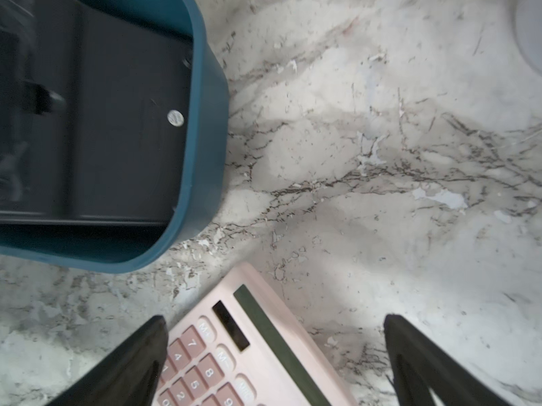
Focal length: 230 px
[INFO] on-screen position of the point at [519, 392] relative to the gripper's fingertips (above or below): below
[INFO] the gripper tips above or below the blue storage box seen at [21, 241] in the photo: below
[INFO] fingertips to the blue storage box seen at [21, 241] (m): 0.17
